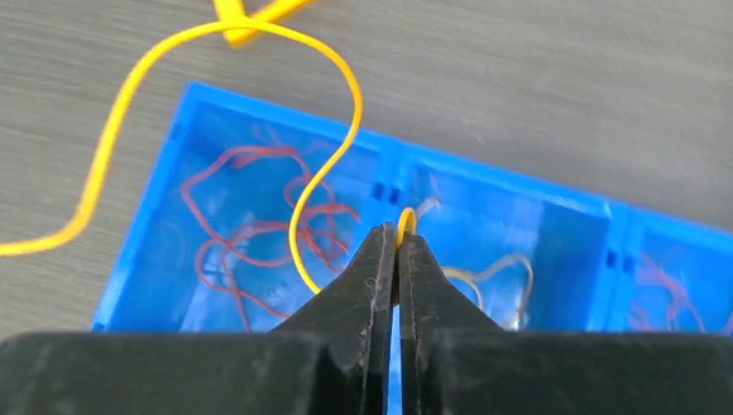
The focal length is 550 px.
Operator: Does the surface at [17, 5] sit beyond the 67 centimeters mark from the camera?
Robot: no
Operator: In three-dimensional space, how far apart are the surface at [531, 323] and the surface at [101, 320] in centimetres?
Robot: roughly 30.6 centimeters
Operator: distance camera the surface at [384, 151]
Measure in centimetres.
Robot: roughly 35.5 centimeters
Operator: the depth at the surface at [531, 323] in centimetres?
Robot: roughly 43.1 centimeters
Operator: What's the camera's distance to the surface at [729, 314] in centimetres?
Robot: roughly 40.6 centimeters
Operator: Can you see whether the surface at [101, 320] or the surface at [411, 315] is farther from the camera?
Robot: the surface at [101, 320]
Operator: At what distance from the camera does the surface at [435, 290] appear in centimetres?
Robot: roughly 9.9 centimeters
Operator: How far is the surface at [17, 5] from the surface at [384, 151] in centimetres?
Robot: roughly 41.1 centimeters
